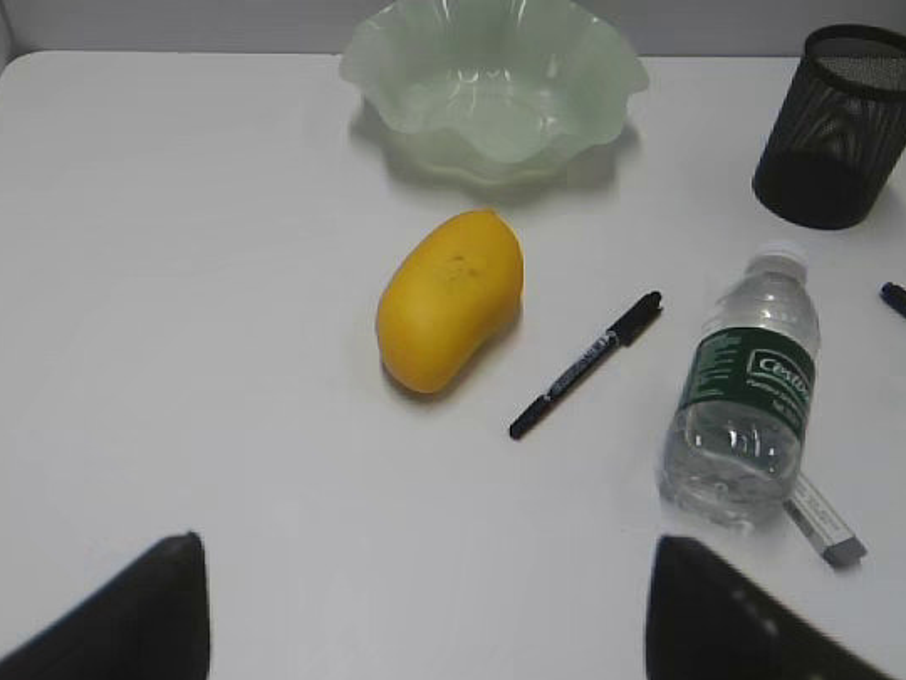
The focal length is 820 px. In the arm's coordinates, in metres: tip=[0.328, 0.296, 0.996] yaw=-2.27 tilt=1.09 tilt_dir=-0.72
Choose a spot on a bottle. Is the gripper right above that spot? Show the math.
Bottle: at (735, 435)
Where the gripper would land: below the picture
Offset right in the picture ≈ 0.154 m
Offset up in the picture ≈ 0.176 m
Picture right, in the arm's axes = (cos(yaw), sin(yaw)) = (cos(-2.27), sin(-2.27)) = (-0.644, -0.765)
Picture up, in the arm's axes = (-sin(yaw), cos(yaw)) = (0.765, -0.644)
Move = offset right × picture right + offset up × picture up = 0.154 × (-0.644, -0.765) + 0.176 × (0.765, -0.644) = (0.035, -0.231) m
New position = tip + move = (0.328, 0.296) + (0.035, -0.231) = (0.363, 0.065) m
Length of the move = √(0.035² + (-0.231)²) = 0.234 m
Lined up (within 0.02 m)? 0.234 ≥ 0.02, so no
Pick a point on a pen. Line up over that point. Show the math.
Pen: at (643, 314)
Where the gripper would land: below the picture
Offset right in the picture ≈ 0.144 m
Offset up in the picture ≈ 0.295 m
Picture right, in the arm's axes = (cos(yaw), sin(yaw)) = (cos(-2.27), sin(-2.27)) = (-0.644, -0.765)
Picture up, in the arm's axes = (-sin(yaw), cos(yaw)) = (0.765, -0.644)
Move = offset right × picture right + offset up × picture up = 0.144 × (-0.644, -0.765) + 0.295 × (0.765, -0.644) = (0.133, -0.300) m
New position = tip + move = (0.328, 0.296) + (0.133, -0.300) = (0.461, -0.004) m
Length of the move = √(0.133² + (-0.300)²) = 0.328 m
Lined up before moving (within 0.02 m)? 0.328 ≥ 0.02, so no
